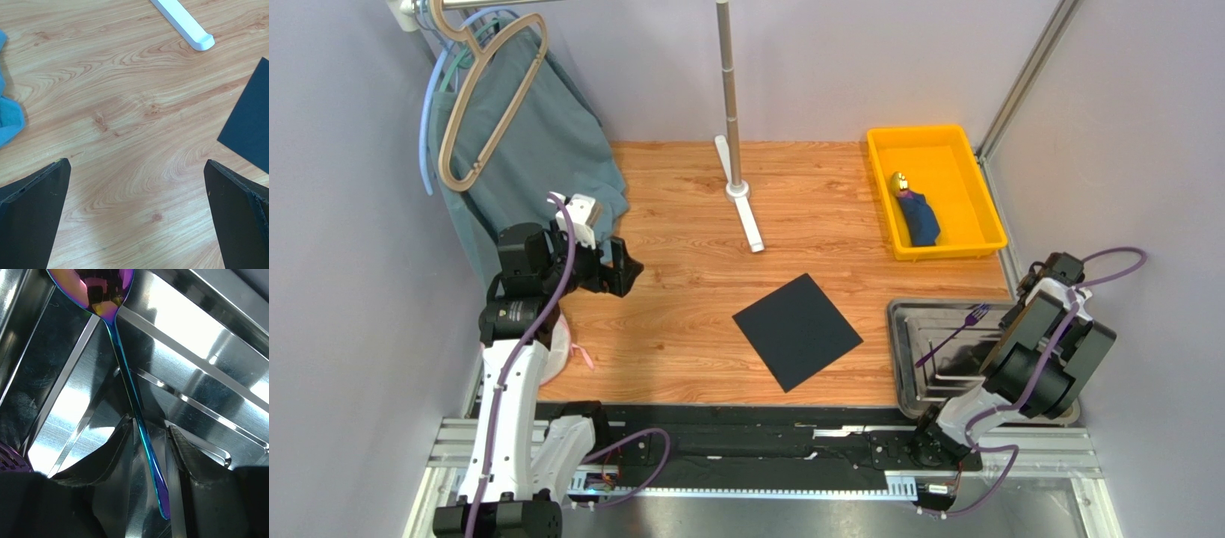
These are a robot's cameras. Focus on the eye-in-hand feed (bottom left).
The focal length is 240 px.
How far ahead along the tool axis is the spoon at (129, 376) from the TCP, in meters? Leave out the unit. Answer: 0.017
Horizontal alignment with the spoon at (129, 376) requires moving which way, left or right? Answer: left
